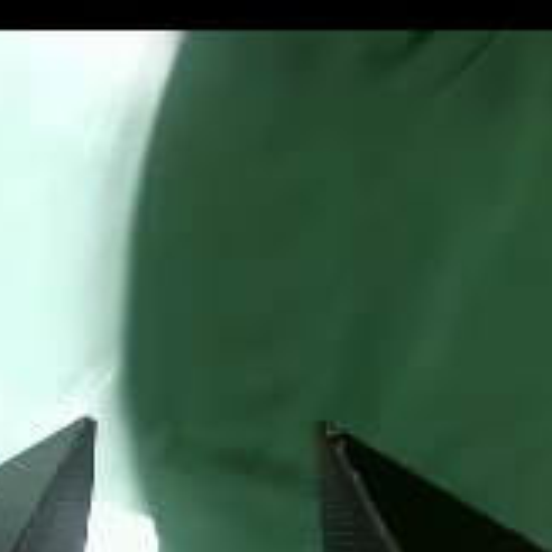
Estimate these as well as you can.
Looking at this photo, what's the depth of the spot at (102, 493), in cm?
~31.4cm.

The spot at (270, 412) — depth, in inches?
~13.2in.

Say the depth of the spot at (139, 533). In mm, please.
~329mm.

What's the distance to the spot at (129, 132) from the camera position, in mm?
~272mm.

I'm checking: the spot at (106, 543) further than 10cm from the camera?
Yep.

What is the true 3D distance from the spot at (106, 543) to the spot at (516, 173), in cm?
~22.9cm.

